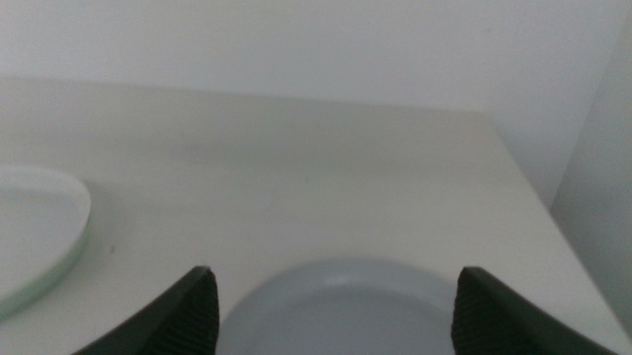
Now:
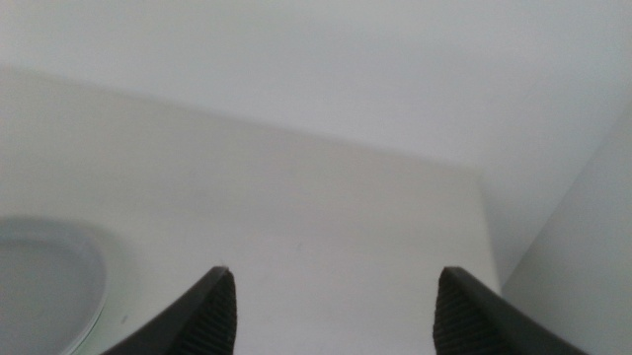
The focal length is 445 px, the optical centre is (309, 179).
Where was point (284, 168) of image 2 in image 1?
[282, 121]
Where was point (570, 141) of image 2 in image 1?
[577, 61]
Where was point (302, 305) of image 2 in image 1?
[316, 224]
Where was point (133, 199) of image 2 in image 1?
[121, 154]
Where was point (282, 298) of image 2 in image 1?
[292, 220]
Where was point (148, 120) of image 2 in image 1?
[135, 97]
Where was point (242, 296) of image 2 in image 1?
[246, 221]
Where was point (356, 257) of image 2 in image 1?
[370, 182]
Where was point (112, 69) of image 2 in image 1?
[95, 55]
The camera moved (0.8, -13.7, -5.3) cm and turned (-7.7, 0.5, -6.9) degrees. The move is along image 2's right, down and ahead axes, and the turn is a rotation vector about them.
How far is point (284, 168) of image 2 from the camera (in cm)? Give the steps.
Same point in image 1: (282, 121)
Lens distortion: small
Corrected for the turn = (282, 121) rotated by (7.7, -0.5, 6.9) degrees = (288, 56)
Disparity in y = 56 - 168 = -112 px
Pixels from centre = 56 - 179 = -123 px
Depth = (focal length * move down - pixels from centre * move ahead) / disparity = (445 * (-13.7) - (-123) * (-5.3)) / (-112) = (-6096.5 - 651.9) / (-112) = -6748.4 / (-112) = 60.3 cm
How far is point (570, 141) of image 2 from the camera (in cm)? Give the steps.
Same point in image 1: (577, 61)
Lens distortion: small
Corrected for the turn = (577, 61) rotated by (7.7, -0.5, 6.9) degrees = (599, 30)
Disparity in y = 30 - 141 = -111 px
Pixels from centre = 30 - 179 = -149 px
Depth = (focal length * move down - pixels from centre * move ahead) / disparity = (445 * (-13.7) - (-149) * (-5.3)) / (-111) = (-6096.5 - 789.7) / (-111) = -6886.2 / (-111) = 62.0 cm
